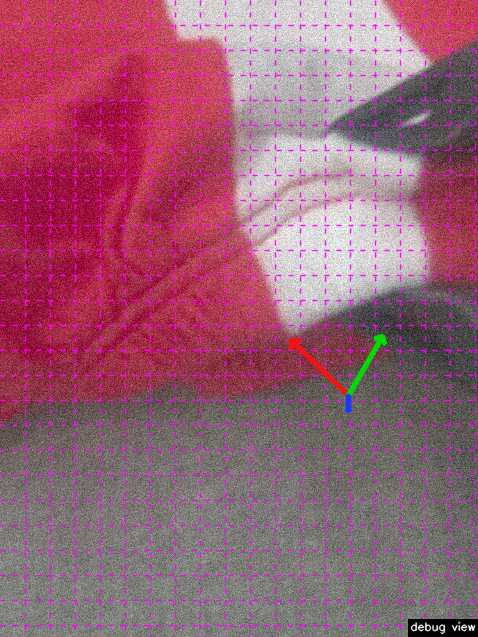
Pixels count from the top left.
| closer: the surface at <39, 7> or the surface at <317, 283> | surface at <317, 283> |
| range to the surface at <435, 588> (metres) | 0.11 |
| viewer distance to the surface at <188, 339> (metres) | 0.10 |
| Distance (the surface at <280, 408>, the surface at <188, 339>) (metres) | 0.03 |
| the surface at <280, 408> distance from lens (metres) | 0.13 |
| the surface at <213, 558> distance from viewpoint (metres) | 0.12 |
